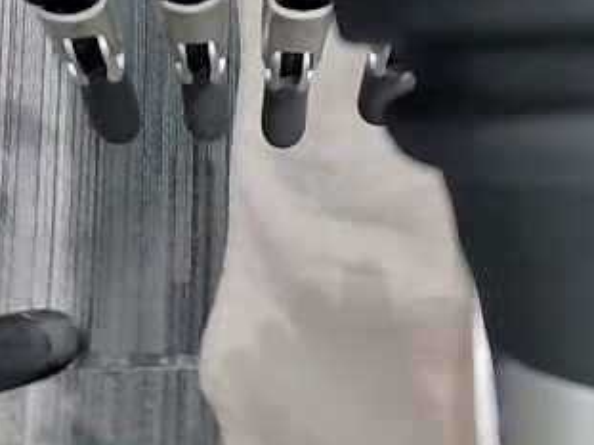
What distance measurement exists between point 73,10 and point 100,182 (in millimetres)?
469

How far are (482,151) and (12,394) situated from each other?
1.873 feet

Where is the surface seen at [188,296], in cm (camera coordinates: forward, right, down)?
(59.4, -11.5, 7.8)

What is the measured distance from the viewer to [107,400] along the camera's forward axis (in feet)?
1.836

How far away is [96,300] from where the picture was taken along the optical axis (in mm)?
554

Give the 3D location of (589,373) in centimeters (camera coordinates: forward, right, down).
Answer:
(6.8, 3.2, 1.7)

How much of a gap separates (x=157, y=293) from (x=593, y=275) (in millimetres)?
550

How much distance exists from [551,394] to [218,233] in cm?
55.4

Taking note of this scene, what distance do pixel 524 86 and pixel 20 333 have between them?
1.736 ft

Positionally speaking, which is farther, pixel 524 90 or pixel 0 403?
pixel 0 403

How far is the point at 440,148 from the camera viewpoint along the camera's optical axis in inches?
2.59

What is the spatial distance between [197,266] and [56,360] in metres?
0.166

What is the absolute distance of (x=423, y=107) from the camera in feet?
0.218

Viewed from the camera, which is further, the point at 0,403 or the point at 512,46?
the point at 0,403

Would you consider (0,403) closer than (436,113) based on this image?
No

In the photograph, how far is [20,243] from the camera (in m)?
0.527

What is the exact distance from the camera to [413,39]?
0.205 ft

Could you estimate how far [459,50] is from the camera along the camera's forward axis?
6.0cm

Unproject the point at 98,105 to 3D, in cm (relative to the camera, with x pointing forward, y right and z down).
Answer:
(15.3, -5.4, -3.2)

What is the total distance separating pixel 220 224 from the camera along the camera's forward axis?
2.019 feet

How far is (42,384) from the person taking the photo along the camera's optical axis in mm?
534
